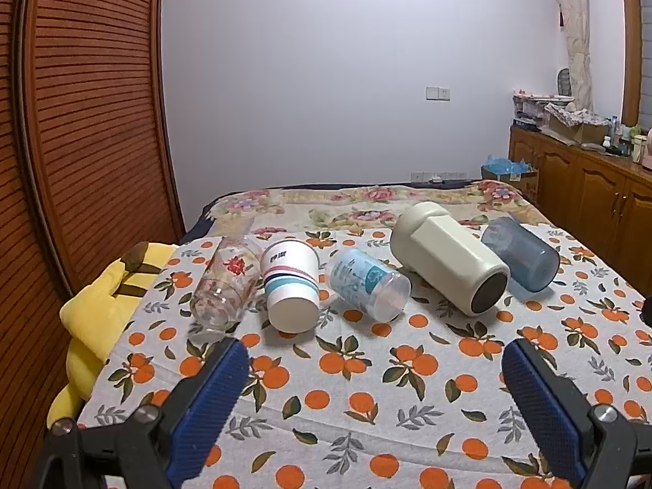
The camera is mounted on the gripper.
Prompt: Need to know the nearer one: the blue-grey cup at (520, 254) or the orange-print cloth at (380, 412).
Response: The orange-print cloth

Prompt: Need to know the nearer one: the cream flask at (448, 257) or the yellow plush toy at (97, 317).
Response: The cream flask

Prompt: What's the actual width across the cream flask at (448, 257) in cm?
Response: Approximately 7.6 centimeters

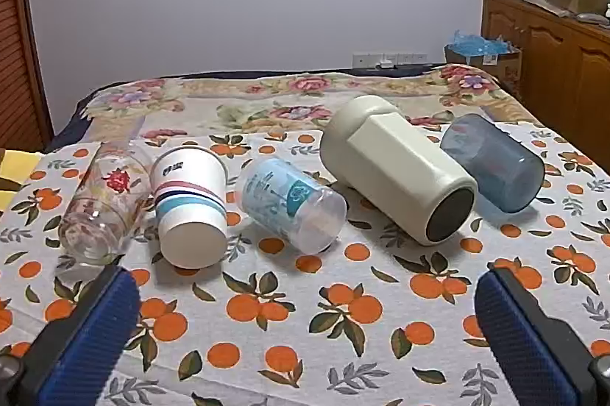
Prompt: Need to know the nearer one: the orange-print tablecloth at (299, 394) or the white paper cup at (190, 207).
Response: The orange-print tablecloth

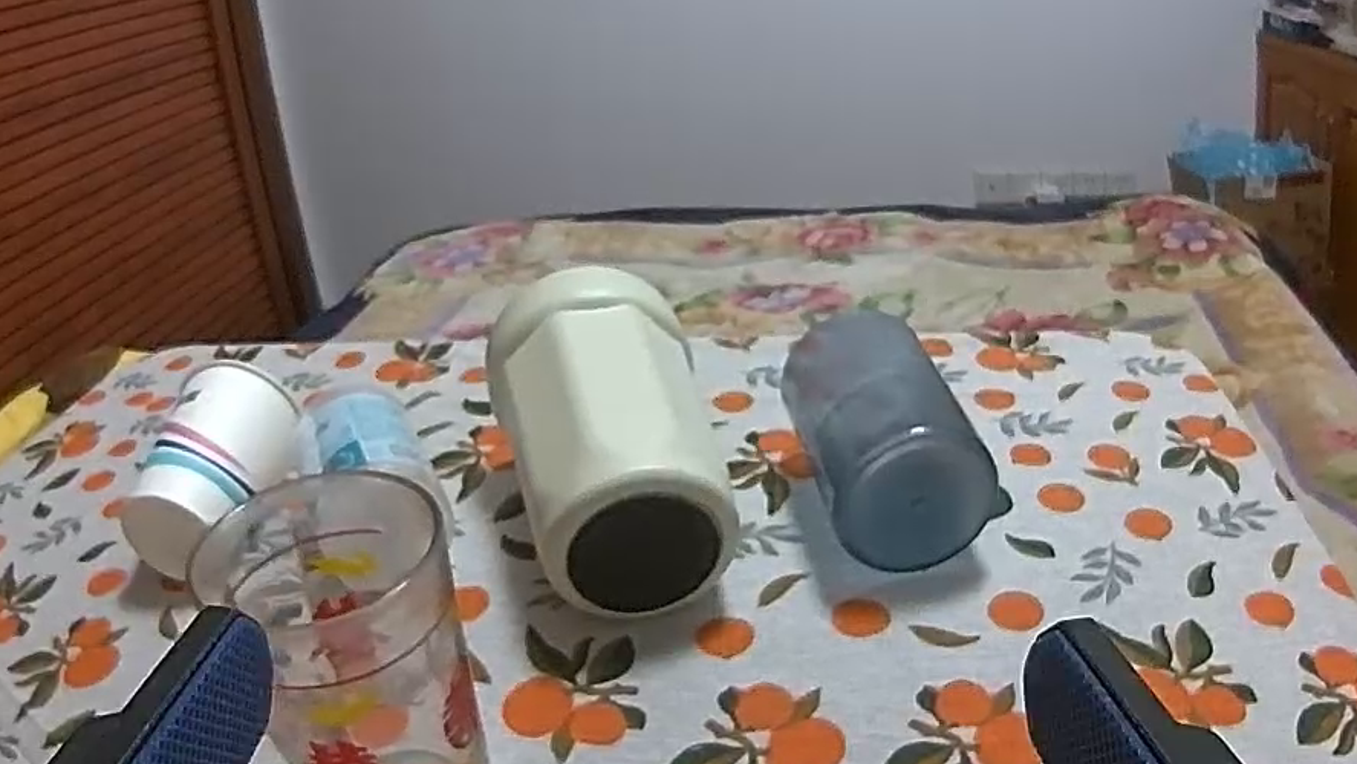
Prompt: Need to know the nearer one: the cream hexagonal cup at (611, 455) or the light blue plastic cup at (358, 432).
Response: The cream hexagonal cup

